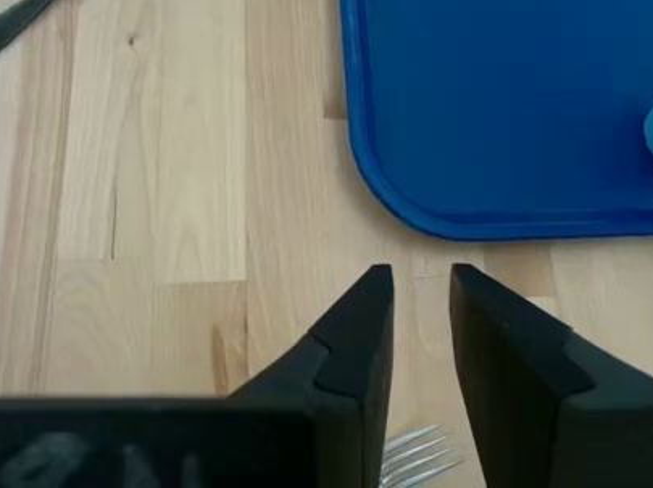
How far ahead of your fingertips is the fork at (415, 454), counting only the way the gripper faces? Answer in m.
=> 0.124
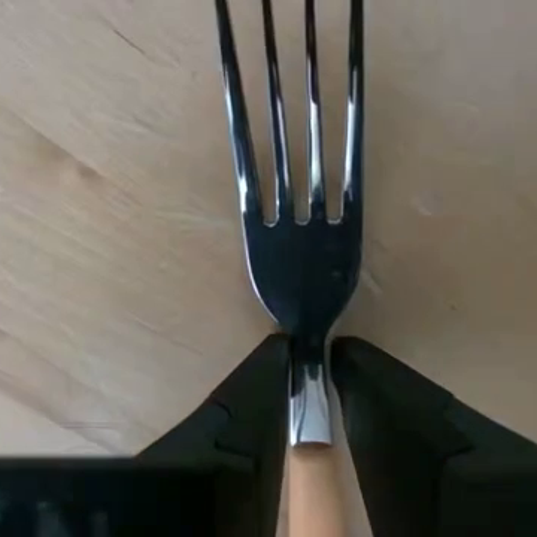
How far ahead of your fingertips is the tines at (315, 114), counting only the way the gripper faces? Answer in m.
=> 0.005
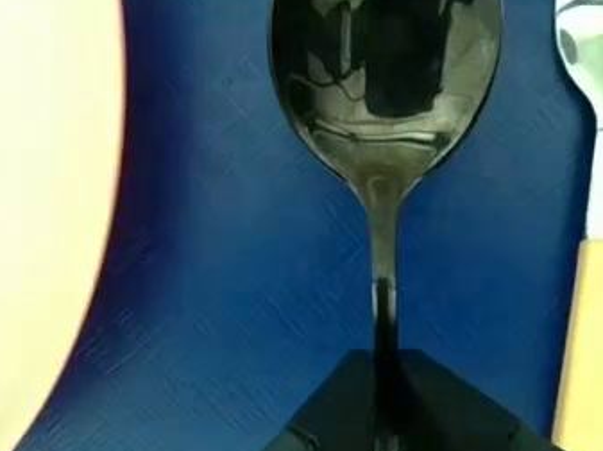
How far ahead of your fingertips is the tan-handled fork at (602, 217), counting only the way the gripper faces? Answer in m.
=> 0.028
